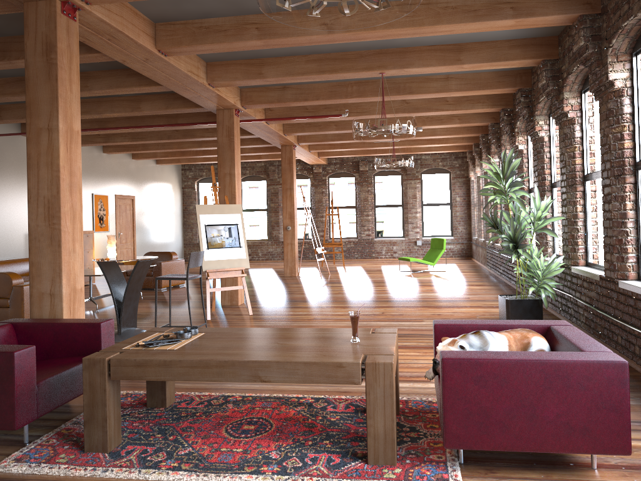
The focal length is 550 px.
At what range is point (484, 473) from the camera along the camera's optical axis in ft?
9.14

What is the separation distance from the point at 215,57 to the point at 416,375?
465cm

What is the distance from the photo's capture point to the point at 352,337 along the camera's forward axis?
3.36 metres

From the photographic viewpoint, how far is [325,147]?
1438cm

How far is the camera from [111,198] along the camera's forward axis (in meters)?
14.2

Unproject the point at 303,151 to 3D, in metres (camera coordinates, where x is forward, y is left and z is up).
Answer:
(14.17, 0.42, 1.62)

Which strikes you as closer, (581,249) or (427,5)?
(427,5)

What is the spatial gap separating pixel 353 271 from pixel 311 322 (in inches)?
273

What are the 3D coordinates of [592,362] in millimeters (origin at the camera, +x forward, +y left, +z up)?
(2618, -1284, -696)

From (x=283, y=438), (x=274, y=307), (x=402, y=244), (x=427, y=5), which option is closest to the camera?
(x=283, y=438)

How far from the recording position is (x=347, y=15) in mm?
3001

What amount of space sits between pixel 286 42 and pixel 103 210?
9.63 m

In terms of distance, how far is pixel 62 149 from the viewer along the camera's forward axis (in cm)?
435

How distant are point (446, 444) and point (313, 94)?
651 cm

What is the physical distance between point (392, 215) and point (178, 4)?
1300cm

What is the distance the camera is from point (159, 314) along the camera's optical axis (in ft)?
26.4

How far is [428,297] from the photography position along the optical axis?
29.7 ft

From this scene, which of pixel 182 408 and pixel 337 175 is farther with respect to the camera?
pixel 337 175

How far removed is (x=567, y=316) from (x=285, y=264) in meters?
7.44

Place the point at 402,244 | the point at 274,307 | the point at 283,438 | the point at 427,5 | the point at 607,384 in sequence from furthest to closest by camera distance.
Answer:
the point at 402,244 → the point at 274,307 → the point at 427,5 → the point at 283,438 → the point at 607,384

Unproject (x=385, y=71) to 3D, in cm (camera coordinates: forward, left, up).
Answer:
(687, -80, 178)

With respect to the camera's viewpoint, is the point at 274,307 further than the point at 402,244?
No

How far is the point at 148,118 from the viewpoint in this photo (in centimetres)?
1047
